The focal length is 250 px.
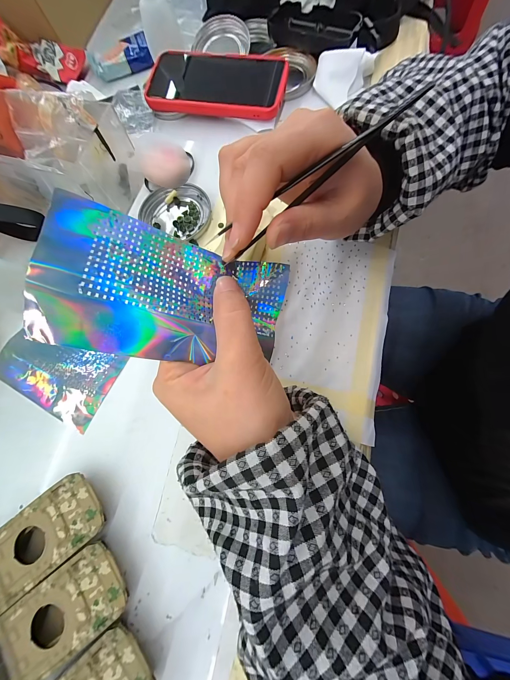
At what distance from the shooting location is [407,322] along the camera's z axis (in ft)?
1.257

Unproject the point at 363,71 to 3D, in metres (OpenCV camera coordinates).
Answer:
(0.127, -0.316, 0.289)

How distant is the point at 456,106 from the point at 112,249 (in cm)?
28.4

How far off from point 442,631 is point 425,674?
0.078 feet

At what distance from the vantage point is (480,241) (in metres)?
0.964

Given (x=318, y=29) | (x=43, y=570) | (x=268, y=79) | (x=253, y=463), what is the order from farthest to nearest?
(x=268, y=79), (x=318, y=29), (x=43, y=570), (x=253, y=463)

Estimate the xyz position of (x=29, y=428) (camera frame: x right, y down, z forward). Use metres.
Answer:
(-0.215, 0.084, 0.235)

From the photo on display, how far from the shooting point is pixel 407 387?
1.325 ft

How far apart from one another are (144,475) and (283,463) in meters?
0.162

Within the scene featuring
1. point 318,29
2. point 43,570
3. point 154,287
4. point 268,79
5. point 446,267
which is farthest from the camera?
point 446,267

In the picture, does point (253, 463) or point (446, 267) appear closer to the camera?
point (253, 463)

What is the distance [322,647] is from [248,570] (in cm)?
4.4

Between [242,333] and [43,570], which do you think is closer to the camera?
[242,333]

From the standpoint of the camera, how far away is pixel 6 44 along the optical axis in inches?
12.94

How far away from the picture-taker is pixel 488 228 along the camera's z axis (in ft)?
3.081

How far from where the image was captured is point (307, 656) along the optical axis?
10.1 cm

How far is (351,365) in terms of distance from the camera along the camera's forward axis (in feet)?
0.706

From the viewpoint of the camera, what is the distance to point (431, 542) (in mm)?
349

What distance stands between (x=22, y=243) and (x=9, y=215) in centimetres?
3.0

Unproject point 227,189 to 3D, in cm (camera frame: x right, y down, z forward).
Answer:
(-1.6, -8.6, 14.1)

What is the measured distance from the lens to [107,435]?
0.221 metres

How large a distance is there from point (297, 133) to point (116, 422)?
250 millimetres

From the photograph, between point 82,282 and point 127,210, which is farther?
point 127,210
